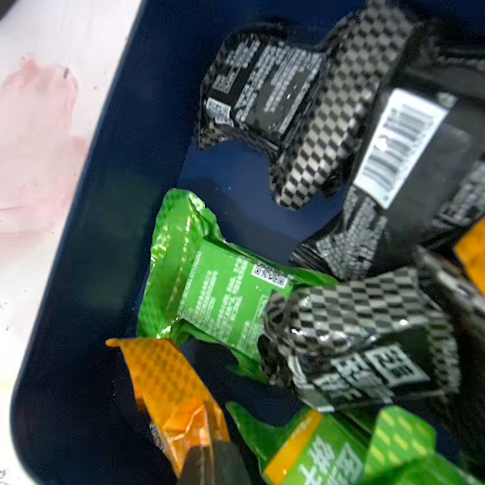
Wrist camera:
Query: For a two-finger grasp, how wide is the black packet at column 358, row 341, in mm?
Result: About 36 mm, judging by the image.
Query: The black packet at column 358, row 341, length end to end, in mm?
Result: About 55 mm, I think.
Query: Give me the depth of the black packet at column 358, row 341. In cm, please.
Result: Looks like 10.1 cm.
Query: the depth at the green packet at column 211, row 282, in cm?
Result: About 14.4 cm from the camera.
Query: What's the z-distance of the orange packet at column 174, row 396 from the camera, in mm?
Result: 116 mm.
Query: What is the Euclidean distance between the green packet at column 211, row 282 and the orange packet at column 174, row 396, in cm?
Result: About 4.4 cm apart.
